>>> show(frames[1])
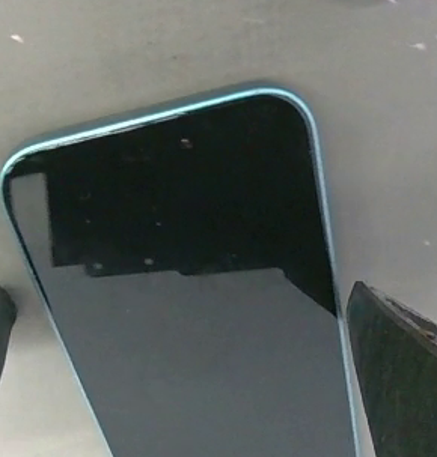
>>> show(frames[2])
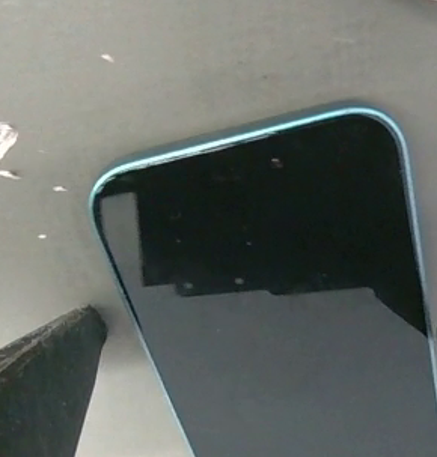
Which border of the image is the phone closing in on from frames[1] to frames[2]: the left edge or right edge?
Right edge.
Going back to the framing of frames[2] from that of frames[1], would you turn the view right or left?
Left.
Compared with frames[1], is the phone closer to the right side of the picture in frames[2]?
Yes.
